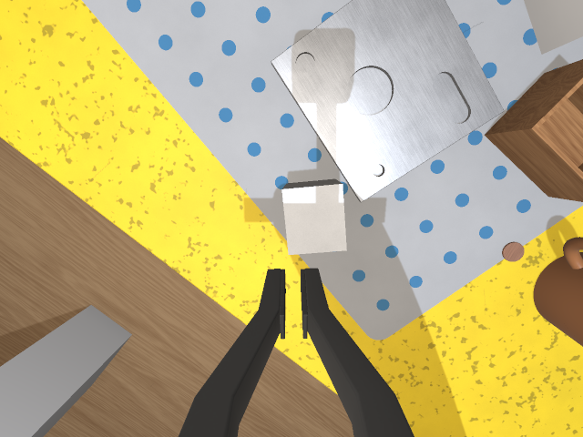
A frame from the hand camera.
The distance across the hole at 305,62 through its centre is 0.015 m.
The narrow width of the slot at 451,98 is 0.017 m.
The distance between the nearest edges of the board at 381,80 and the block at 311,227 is 0.007 m.
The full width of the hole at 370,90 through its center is 0.038 m.
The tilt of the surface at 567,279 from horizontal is 88°.
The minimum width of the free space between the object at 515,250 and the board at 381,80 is 0.106 m.
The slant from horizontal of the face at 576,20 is 90°.
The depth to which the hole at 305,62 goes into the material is 0.004 m.
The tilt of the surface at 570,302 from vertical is 2°.
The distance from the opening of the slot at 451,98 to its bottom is 0.004 m.
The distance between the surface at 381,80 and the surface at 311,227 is 0.134 m.
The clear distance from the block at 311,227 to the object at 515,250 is 0.147 m.
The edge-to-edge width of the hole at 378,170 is 0.010 m.
